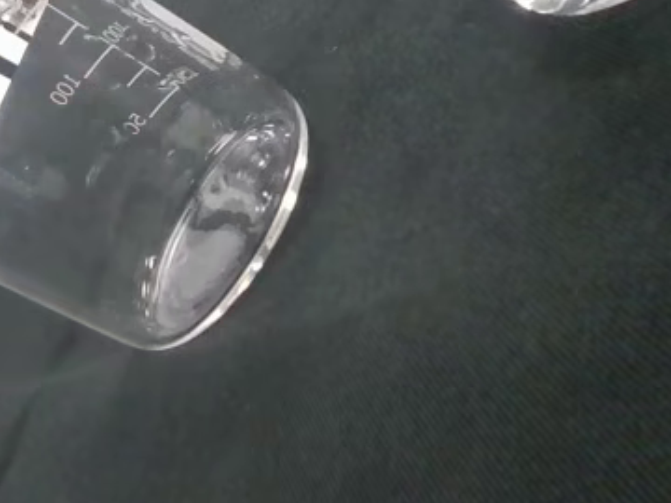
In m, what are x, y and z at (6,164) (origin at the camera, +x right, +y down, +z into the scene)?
(-0.058, -0.015, 0.202)

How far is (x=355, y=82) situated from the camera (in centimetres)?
22.7

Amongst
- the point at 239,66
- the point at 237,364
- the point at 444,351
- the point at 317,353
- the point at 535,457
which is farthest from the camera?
the point at 239,66

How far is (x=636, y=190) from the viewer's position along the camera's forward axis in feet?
0.464

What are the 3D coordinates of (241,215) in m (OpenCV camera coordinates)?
(-0.018, -0.007, 0.219)

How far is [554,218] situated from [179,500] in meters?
0.086

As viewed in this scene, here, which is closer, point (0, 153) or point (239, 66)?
point (0, 153)

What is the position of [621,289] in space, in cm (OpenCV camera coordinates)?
(3.4, 0.5, 13.5)

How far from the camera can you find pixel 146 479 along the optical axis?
21.2 cm

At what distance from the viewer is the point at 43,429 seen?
0.884 feet

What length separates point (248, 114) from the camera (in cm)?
22.5

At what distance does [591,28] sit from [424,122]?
0.121 feet

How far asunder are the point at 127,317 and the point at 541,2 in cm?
10.3

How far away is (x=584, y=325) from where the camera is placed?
13.7 centimetres

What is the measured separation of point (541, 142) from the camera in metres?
0.164

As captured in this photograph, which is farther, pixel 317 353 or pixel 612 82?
pixel 317 353

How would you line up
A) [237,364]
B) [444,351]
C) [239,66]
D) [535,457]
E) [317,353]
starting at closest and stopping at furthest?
[535,457] < [444,351] < [317,353] < [237,364] < [239,66]

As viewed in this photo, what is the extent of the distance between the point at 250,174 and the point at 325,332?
0.047 metres

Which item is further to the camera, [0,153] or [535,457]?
[0,153]

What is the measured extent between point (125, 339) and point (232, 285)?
0.092ft

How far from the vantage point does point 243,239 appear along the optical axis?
0.219 meters

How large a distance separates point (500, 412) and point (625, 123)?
42 millimetres

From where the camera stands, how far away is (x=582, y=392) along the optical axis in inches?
5.19
